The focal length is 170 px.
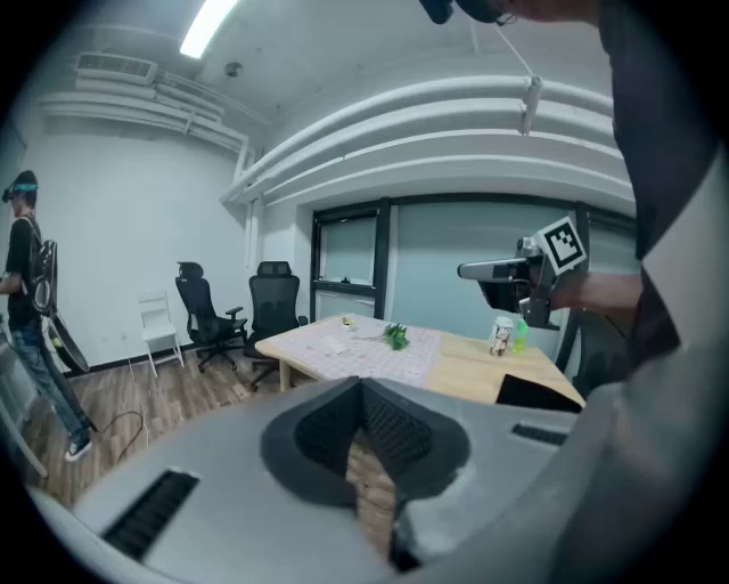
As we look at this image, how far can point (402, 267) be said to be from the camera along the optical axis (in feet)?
5.222

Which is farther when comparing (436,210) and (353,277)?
(353,277)

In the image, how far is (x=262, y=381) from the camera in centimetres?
142.5

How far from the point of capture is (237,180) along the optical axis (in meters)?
1.442

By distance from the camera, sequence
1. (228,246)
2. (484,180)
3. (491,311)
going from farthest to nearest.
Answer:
(228,246), (491,311), (484,180)

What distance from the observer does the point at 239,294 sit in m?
2.268

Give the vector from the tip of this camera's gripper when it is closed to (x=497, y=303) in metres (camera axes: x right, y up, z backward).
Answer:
(0.221, 0.032, -0.142)

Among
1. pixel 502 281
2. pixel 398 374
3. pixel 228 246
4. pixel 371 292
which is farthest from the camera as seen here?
pixel 228 246

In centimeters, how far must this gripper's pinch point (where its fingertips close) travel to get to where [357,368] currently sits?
57.9

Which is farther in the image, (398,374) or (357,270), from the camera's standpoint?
(357,270)

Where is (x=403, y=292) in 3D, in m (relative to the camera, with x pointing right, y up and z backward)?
(0.379, -0.011, -1.609)

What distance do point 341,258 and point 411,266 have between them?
824 millimetres

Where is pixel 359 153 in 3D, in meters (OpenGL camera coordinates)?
(-0.037, 1.102, -1.154)

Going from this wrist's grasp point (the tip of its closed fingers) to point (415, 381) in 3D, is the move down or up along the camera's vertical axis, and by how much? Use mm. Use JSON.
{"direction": "down", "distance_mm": 274}

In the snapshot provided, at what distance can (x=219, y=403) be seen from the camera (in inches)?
40.54

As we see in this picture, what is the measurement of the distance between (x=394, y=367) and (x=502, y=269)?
1.844 feet

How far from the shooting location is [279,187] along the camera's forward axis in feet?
5.668

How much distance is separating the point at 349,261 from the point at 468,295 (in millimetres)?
1250

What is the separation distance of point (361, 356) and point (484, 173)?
4.400 feet

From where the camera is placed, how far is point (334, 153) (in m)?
1.090

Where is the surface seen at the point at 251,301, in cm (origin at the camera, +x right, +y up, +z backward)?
(-148.2, -13.5, -201.9)

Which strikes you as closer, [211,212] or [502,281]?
[502,281]

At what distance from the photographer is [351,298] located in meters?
1.894

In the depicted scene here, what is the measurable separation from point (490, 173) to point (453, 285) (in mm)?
894

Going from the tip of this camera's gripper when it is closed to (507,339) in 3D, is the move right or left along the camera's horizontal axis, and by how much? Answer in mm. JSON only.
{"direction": "right", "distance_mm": 713}

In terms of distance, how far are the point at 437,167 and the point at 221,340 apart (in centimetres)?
270.9

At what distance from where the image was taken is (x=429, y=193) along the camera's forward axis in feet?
4.288
